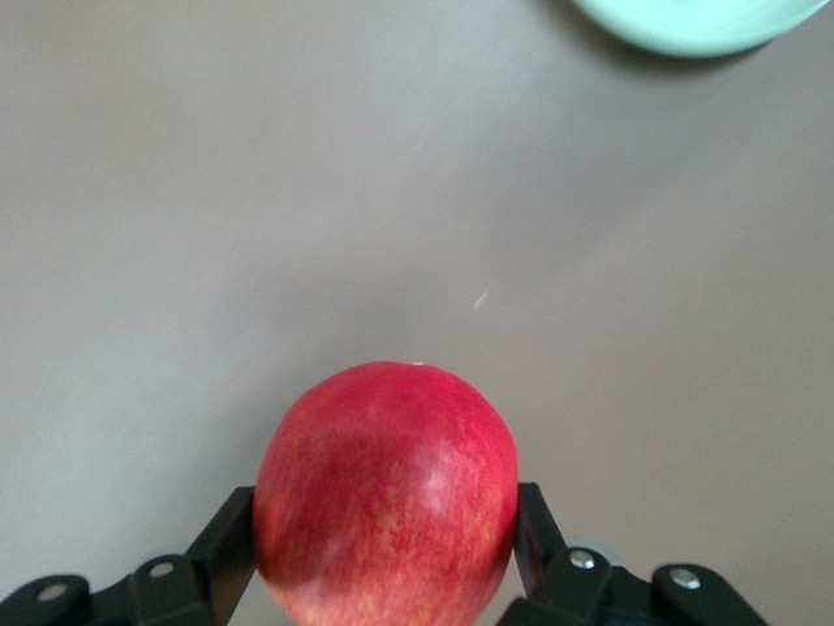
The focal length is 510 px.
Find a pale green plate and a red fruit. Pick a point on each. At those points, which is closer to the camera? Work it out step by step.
Pale green plate: pixel (667, 26), depth ≈ 29.2 cm
Red fruit: pixel (386, 489), depth ≈ 11.4 cm
Depths: 11.4 < 29.2
Closer to the camera: red fruit
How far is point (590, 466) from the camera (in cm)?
37.9
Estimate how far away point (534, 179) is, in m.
0.325
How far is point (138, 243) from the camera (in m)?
0.318
